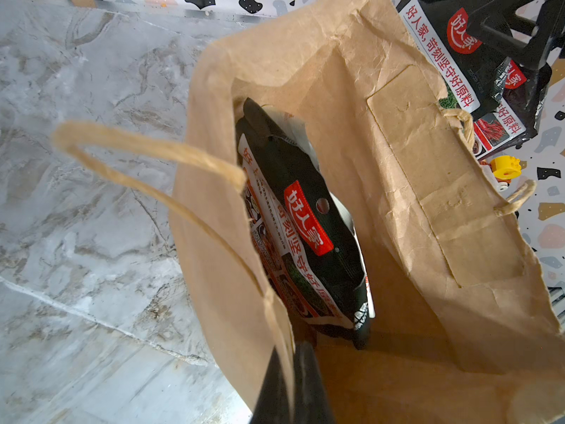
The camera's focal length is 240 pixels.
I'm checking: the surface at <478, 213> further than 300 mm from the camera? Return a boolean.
False
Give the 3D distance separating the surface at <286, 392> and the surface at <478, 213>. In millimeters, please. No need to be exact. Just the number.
183
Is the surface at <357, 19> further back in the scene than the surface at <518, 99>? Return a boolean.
False
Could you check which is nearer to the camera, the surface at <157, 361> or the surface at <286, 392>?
surface at <286, 392>
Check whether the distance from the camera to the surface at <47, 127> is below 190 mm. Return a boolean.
False
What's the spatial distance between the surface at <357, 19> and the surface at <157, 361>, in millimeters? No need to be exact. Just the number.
387
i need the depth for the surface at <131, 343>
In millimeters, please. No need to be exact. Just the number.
294
